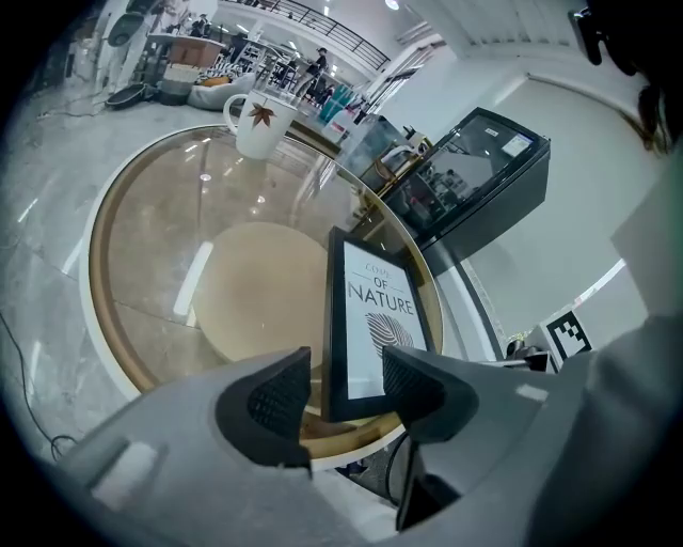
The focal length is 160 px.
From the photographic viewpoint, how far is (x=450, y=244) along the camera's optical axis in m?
0.584

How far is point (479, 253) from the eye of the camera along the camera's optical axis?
3.024 feet

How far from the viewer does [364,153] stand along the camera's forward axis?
1.336 meters

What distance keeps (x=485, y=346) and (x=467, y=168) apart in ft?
2.928

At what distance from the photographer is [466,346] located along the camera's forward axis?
73.7 cm

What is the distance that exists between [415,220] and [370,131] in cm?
119.0

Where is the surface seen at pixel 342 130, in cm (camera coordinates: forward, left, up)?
(180.8, 4.8, 193.5)

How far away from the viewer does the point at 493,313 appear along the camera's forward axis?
0.775 meters

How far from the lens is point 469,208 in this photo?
44.8cm

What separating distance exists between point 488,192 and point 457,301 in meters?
0.696

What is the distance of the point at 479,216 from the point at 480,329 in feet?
2.347

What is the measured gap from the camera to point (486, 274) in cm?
87.0

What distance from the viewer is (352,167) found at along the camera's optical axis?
56.66 inches

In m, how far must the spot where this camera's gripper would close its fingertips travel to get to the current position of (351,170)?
1.721

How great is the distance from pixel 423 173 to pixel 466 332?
87.8cm

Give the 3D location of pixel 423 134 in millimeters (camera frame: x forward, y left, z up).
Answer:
(1330, -838, 1485)

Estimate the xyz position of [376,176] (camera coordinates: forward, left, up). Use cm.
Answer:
(150.7, -31.5, 97.3)

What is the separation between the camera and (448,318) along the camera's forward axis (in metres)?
0.861

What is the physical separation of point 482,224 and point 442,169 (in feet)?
0.903
